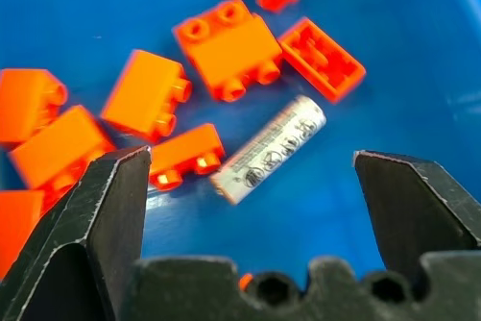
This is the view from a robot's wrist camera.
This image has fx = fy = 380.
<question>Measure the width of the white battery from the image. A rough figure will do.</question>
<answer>14 millimeters</answer>
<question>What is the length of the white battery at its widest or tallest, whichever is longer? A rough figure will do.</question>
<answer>51 millimeters</answer>
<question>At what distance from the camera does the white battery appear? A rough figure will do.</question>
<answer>145 millimeters</answer>
